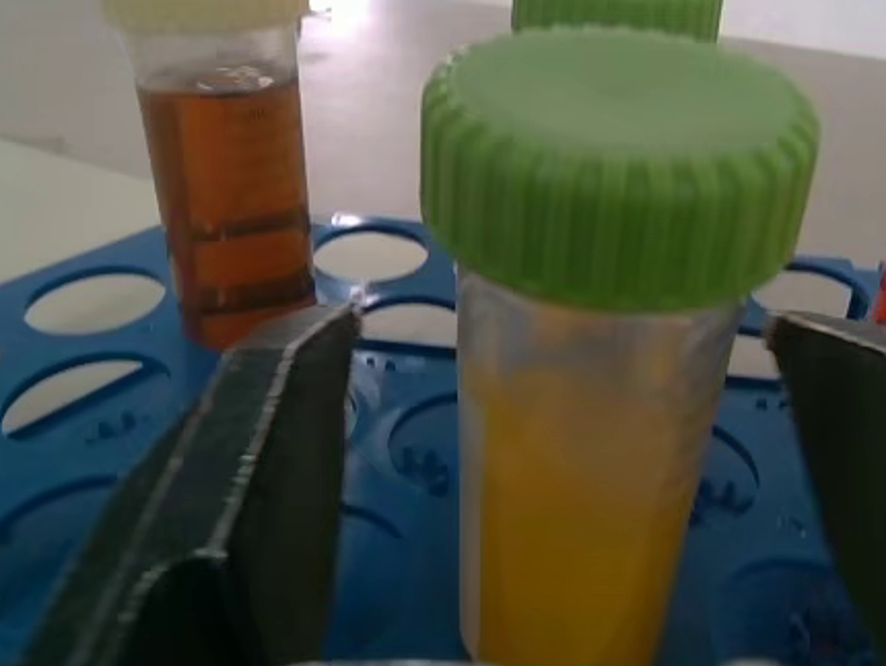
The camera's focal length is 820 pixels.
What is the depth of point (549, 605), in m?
0.094
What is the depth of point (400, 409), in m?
0.153
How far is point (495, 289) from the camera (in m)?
0.076
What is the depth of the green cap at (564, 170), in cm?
7.3
